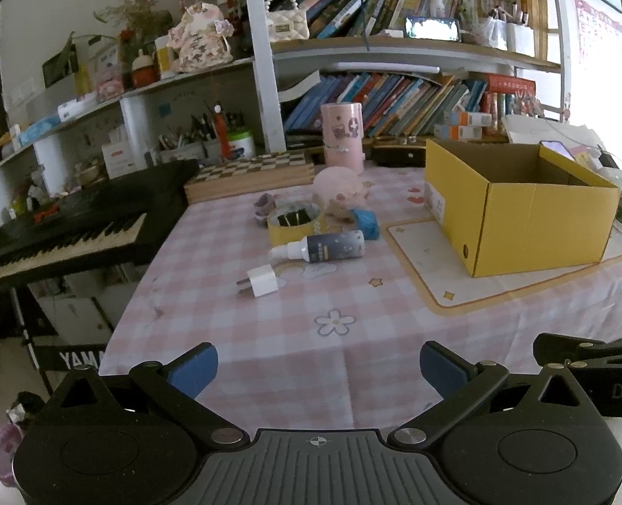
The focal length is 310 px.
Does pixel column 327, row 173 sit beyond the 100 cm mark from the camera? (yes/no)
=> No.
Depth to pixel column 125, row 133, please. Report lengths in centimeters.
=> 77.6
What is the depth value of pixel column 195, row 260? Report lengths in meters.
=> 0.440
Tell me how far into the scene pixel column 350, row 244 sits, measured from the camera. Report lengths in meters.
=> 0.378
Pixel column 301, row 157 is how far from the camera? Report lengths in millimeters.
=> 687
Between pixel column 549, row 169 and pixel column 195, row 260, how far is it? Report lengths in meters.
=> 0.602
